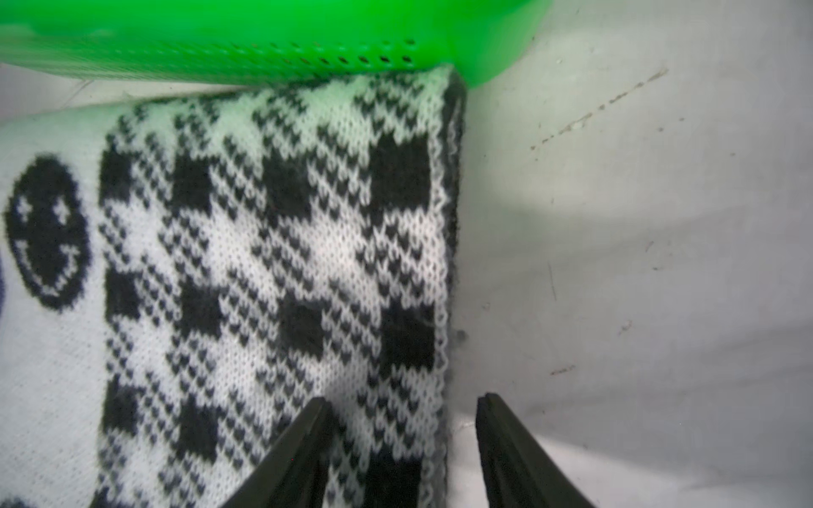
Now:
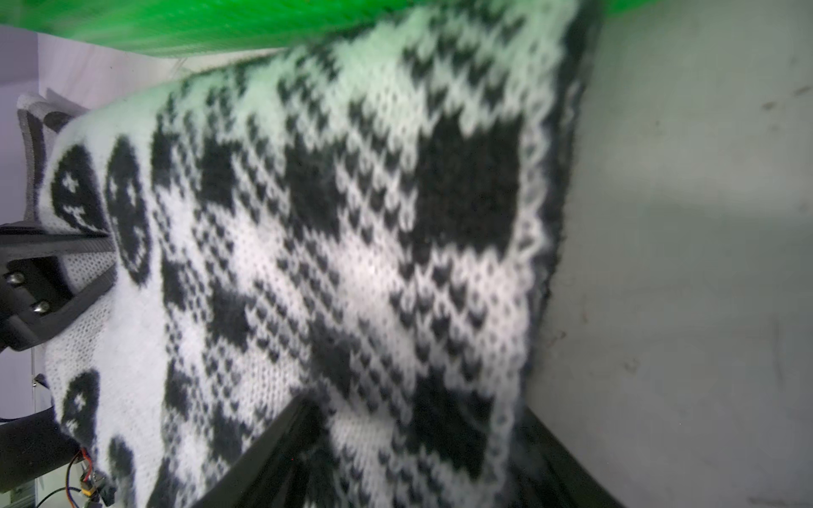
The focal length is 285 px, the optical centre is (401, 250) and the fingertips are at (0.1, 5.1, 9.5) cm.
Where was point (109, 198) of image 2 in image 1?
[14, 221]
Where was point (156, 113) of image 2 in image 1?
[105, 133]
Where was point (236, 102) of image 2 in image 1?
[209, 126]
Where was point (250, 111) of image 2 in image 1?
[227, 133]
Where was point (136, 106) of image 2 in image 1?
[65, 126]
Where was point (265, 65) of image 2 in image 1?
[233, 99]
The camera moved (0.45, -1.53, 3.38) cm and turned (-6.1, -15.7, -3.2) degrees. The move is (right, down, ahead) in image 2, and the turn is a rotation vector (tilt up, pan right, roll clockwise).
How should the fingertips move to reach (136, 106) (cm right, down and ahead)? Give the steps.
Match in image 1: (65, 126)
Lens distortion: small
Without the rotation = (65, 126) rotated by (6.1, 15.7, 3.2) degrees = (205, 108)
Parallax in x = 205 - 136 = 69 px
Pixels from centre = 205 - 401 = -196 px
Depth = (focal length * move right - pixels from centre * move ahead) / parallax = (285 * 0.45 - (-196) * 3.38) / 69 = (128.25 - (-662.48)) / 69 = 790.73 / 69 = 11.5 cm
Right of the camera ≈ -10.8 cm
Down from the camera ≈ -5.4 cm
From the fingertips = (right, down, depth) - fingertips = (-10.8, -5.4, 11.5) - (0.1, 5.1, 9.5) = (-10.9, -10.5, 2.0) cm
If I closed now, would that point be between the fingertips? no
